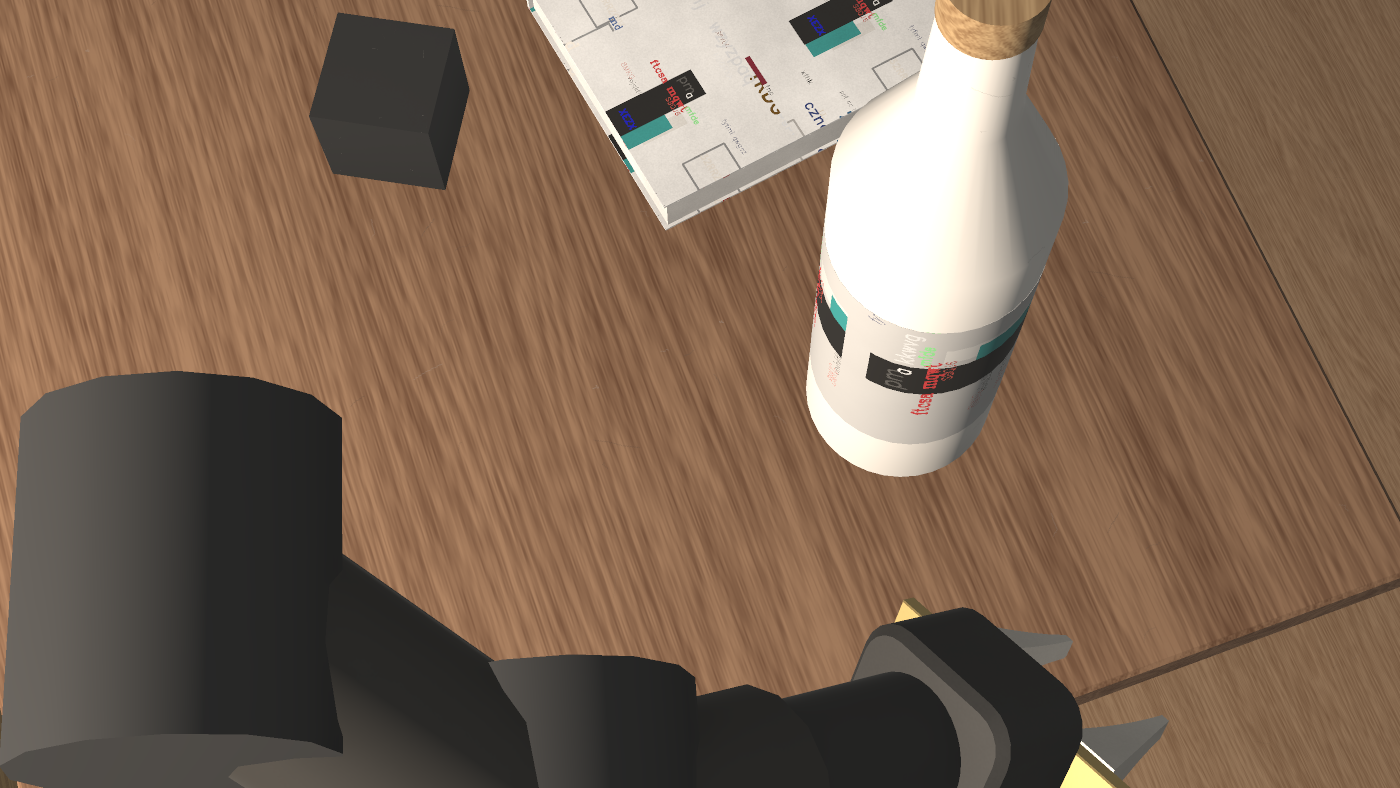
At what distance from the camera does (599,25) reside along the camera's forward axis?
31.73 inches

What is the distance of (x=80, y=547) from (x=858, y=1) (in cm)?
49.6

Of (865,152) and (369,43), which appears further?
(369,43)

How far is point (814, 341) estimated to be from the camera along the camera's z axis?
2.310ft

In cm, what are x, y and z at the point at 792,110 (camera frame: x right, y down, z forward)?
(3.9, -12.0, 79.0)

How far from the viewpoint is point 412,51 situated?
2.527ft

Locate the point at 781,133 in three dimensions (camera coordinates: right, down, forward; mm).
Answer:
(34, -110, 786)

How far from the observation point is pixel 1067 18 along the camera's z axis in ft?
2.723

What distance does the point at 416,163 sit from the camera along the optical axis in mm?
783

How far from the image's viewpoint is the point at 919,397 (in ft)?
2.196

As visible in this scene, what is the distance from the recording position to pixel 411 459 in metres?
0.759

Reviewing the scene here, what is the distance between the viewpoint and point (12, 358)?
2.550 feet

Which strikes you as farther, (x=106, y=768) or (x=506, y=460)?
(x=506, y=460)

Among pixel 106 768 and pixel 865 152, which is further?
pixel 865 152

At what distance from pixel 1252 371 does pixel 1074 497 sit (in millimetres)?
94

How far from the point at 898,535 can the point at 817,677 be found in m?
0.067

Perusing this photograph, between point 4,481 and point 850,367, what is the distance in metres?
0.352
